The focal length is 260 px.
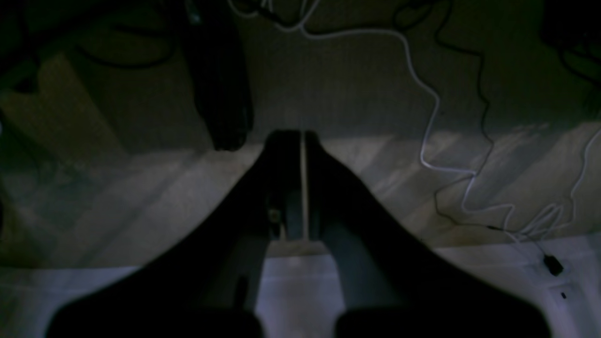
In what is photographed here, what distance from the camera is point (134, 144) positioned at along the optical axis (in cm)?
71.0

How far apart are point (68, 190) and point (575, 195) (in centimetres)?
184.3

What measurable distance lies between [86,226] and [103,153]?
381 millimetres

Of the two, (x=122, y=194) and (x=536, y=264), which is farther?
(x=536, y=264)

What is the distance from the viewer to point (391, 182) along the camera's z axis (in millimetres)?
877

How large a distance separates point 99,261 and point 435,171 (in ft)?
4.433

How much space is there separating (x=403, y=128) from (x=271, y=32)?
0.438 m

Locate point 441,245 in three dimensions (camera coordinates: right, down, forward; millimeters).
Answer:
(639, 348, 1169)

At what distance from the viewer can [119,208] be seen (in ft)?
2.842

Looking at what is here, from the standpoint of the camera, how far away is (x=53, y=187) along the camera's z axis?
2.583 feet

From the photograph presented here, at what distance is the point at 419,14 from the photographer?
0.546 m

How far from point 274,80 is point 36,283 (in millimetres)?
1329

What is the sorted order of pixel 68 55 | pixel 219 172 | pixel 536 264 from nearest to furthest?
pixel 68 55 < pixel 219 172 < pixel 536 264

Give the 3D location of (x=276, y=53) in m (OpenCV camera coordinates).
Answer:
(-0.056, -0.261, 0.577)

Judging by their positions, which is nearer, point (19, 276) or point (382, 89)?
point (382, 89)

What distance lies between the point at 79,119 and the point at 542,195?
5.131 feet

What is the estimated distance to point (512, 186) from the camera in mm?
942

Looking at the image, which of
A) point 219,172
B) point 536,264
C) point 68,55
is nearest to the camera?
point 68,55

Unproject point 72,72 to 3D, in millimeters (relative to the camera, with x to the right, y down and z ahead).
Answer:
(-515, -218, 573)

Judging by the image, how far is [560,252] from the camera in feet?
3.891

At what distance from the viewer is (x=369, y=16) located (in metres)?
0.542

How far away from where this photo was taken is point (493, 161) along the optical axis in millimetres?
850
